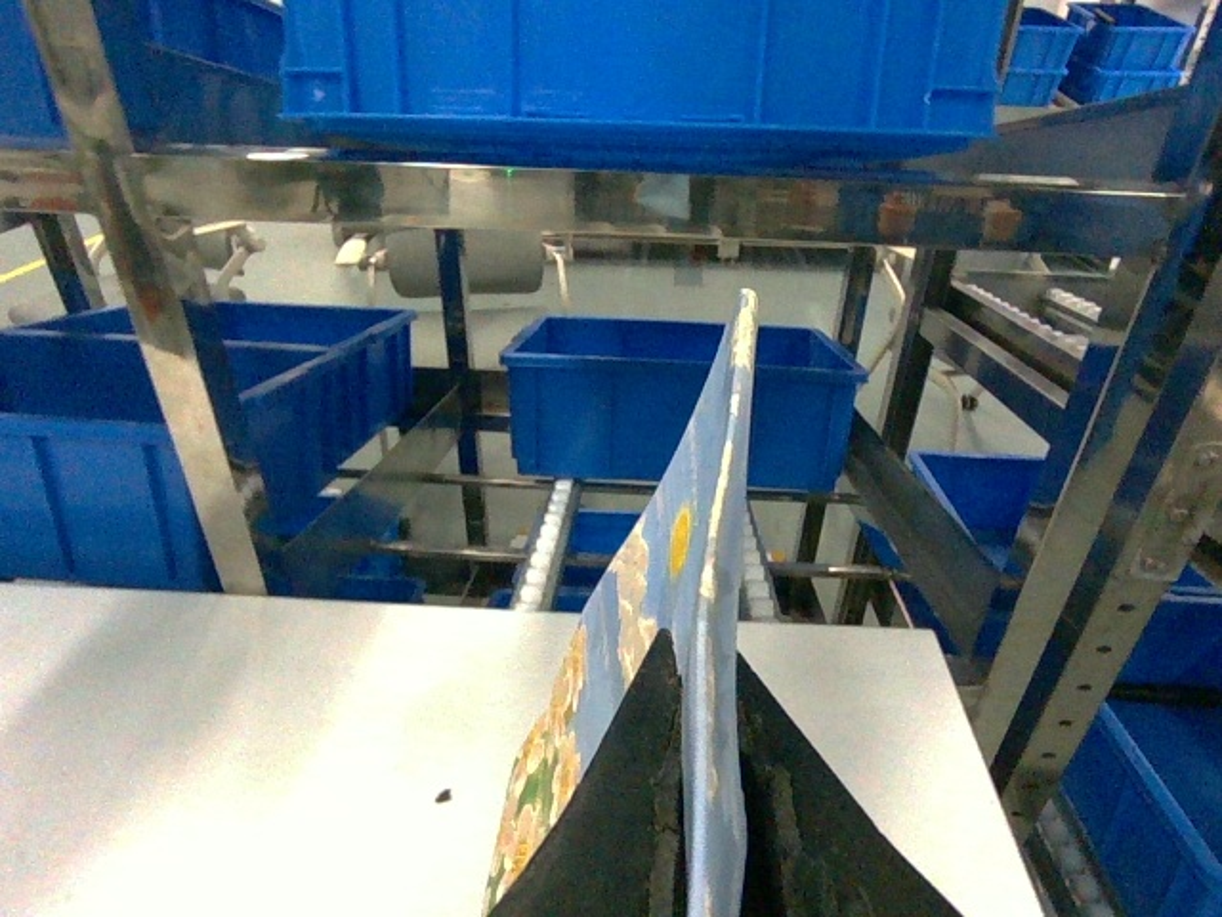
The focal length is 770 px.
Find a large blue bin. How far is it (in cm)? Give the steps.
Position in the image: (592, 85)
Edge pixels: (285, 85), (995, 85)
Size in the image = 995 - 285 = 710 px
Physical size ~ 39.6 cm
Distance = focal length * physical size / size in the image = 770 * 39.6 / 710 = 42.9 cm
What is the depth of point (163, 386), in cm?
53.1
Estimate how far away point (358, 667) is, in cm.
57.0
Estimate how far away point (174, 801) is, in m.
0.477
